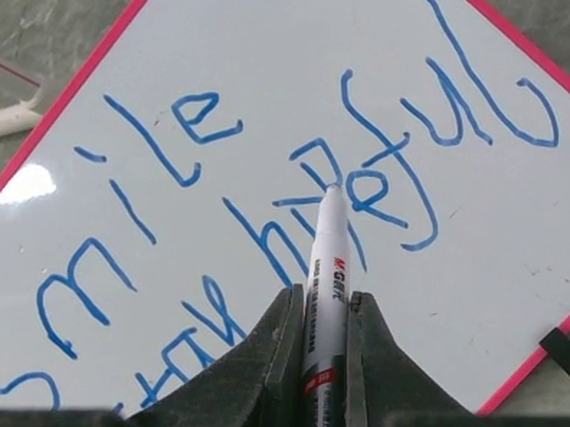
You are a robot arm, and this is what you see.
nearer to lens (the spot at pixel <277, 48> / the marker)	the marker
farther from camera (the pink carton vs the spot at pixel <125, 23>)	not in the image
